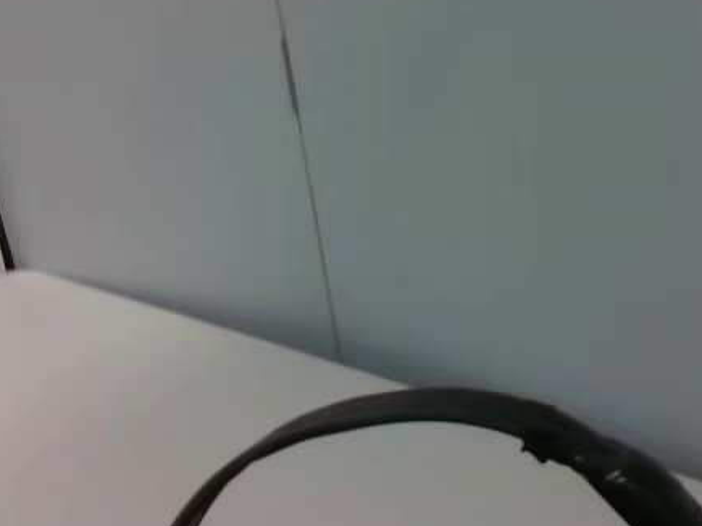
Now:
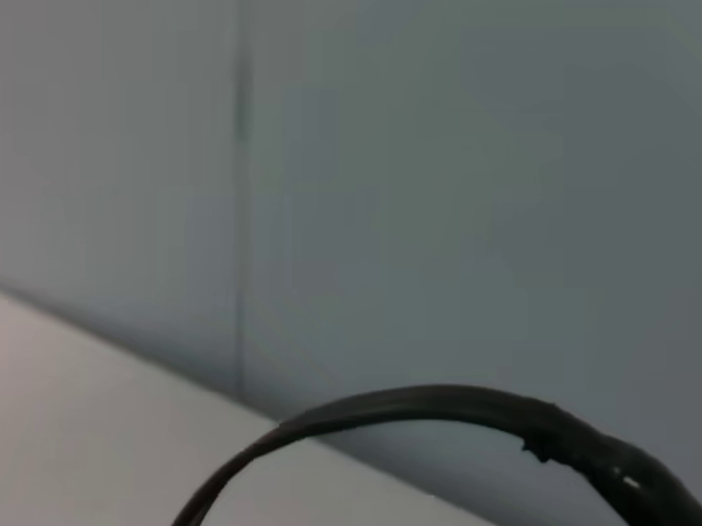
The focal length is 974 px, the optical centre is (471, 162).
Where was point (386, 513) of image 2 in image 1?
[484, 450]
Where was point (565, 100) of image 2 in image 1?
[590, 24]
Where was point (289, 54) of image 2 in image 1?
[329, 25]
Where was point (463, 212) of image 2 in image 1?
[513, 151]
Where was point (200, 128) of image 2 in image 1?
[263, 111]
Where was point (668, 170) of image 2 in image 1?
[699, 75]
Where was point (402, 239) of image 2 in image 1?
[461, 187]
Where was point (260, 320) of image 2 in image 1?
[347, 285]
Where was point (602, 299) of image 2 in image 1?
[657, 215]
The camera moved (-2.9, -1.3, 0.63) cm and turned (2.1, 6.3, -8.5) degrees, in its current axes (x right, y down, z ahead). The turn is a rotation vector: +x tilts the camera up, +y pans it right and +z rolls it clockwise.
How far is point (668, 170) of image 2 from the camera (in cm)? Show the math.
In image 1: (699, 75)
Lens distortion: small
Without the rotation = (699, 75) rotated by (-2.1, -6.3, 8.5) degrees = (596, 138)
Shift in x = 596 - 668 = -72 px
Pixels from centre = 596 - 471 = 125 px
Depth = (focal length * move right - pixels from centre * move ahead) / shift = (974 * (-2.9) - 125 * 0.63) / (-72) = (-2824.6 - 78.75) / (-72) = -2903.35 / (-72) = 40.3 cm
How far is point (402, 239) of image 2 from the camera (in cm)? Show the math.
In image 1: (461, 187)
Lens distortion: small
Without the rotation = (461, 187) rotated by (-2.1, -6.3, 8.5) degrees = (347, 213)
Shift in x = 347 - 402 = -55 px
Pixels from centre = 347 - 471 = -124 px
Depth = (focal length * move right - pixels from centre * move ahead) / shift = (974 * (-2.9) - (-124) * 0.63) / (-55) = (-2824.6 - (-78.12)) / (-55) = -2746.48 / (-55) = 49.9 cm
